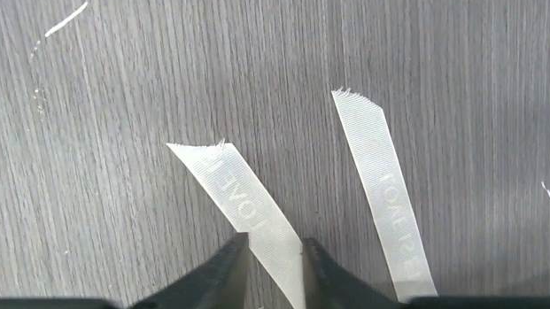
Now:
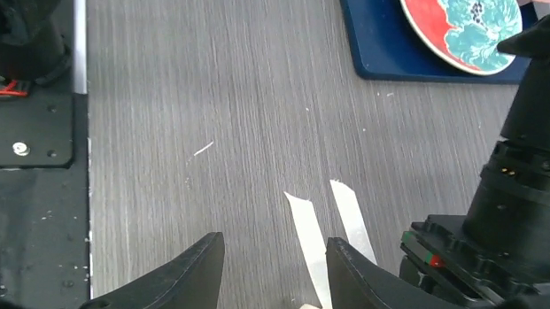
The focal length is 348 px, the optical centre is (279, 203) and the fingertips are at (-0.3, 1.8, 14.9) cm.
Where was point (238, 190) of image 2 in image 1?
[149, 112]
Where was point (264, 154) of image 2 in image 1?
[205, 31]
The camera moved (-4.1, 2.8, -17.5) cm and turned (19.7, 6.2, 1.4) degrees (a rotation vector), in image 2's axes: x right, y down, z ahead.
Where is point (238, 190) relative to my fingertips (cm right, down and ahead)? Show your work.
In image 1: (149, 112)
Lens distortion: small
Without the rotation = (149, 112) rotated by (-19.7, -6.2, -1.4) degrees = (108, 236)
Parallax in x = 108 - 238 = -130 px
Pixels from centre = 108 - 279 = -171 px
Depth = (focal length * move right - pixels from centre * move ahead) / parallax = (348 * (-4.1) - (-171) * (-17.5)) / (-130) = (-1426.8 - 2992.5) / (-130) = -4419.3 / (-130) = 34.0 cm
Right of the camera = (x - centre x) * depth / focal length = (238 - 279) * 34.0 / 348 = -4.0 cm
Down from the camera = (y - centre y) * depth / focal length = (190 - 203) * 34.0 / 348 = -1.3 cm
Offset = (right, down, depth) - fingertips = (-4.0, -1.3, 34.0) - (-0.3, 1.8, 14.9) = (-3.7, -3.1, 19.1) cm
Is that point where the fingertips would close? no
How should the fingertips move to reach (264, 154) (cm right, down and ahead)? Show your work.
In image 1: (205, 31)
Lens distortion: small
Without the rotation = (205, 31) rotated by (-19.7, -6.2, -1.4) degrees = (171, 162)
Parallax in x = 171 - 264 = -93 px
Pixels from centre = 171 - 279 = -108 px
Depth = (focal length * move right - pixels from centre * move ahead) / parallax = (348 * (-4.1) - (-108) * (-17.5)) / (-93) = (-1426.8 - 1890) / (-93) = -3316.8 / (-93) = 35.7 cm
Right of the camera = (x - centre x) * depth / focal length = (264 - 279) * 35.7 / 348 = -1.5 cm
Down from the camera = (y - centre y) * depth / focal length = (154 - 203) * 35.7 / 348 = -5.0 cm
Offset = (right, down, depth) - fingertips = (-1.5, -5.0, 35.7) - (-0.3, 1.8, 14.9) = (-1.2, -6.8, 20.8) cm
Is that point where the fingertips would close? no
